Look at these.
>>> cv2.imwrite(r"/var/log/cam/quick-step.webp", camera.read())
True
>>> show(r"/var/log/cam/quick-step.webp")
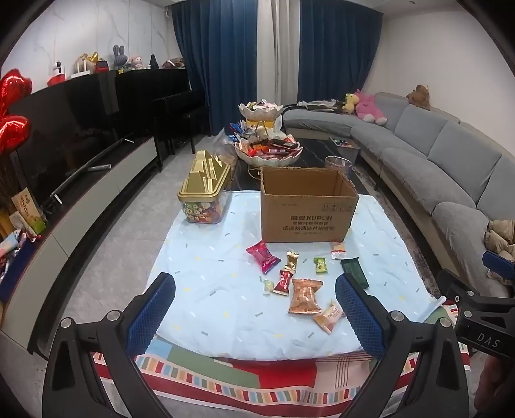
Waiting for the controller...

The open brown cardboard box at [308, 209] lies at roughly 0.442 meters from the camera.
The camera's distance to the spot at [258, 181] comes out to 0.783 meters.
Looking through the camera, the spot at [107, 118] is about 1.244 meters away.
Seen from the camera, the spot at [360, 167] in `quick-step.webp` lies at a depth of 1.815 meters.
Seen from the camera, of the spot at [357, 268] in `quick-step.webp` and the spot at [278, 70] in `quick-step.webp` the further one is the spot at [278, 70] in `quick-step.webp`.
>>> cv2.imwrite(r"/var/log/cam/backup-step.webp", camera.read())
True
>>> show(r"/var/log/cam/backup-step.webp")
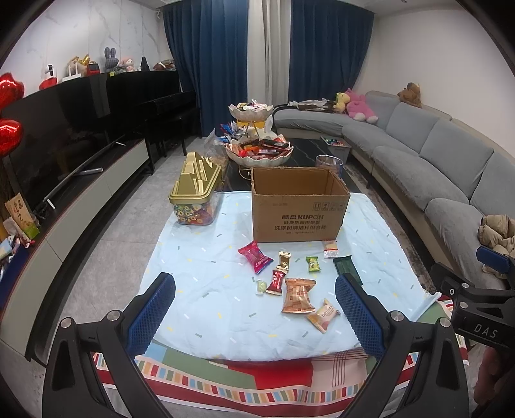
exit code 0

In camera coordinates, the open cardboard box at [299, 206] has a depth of 0.441 meters.
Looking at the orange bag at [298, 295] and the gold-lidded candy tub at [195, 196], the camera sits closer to the orange bag.
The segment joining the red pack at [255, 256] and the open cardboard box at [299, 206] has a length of 0.154 meters.
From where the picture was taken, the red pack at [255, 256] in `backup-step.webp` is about 0.450 meters away.
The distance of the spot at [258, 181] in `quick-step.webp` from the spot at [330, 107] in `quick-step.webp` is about 1.899 meters.
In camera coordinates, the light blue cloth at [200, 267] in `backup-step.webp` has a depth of 0.458 meters.
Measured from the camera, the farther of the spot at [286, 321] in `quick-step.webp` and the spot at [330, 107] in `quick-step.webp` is the spot at [330, 107] in `quick-step.webp`.
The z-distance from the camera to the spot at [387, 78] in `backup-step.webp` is 1.744 meters.
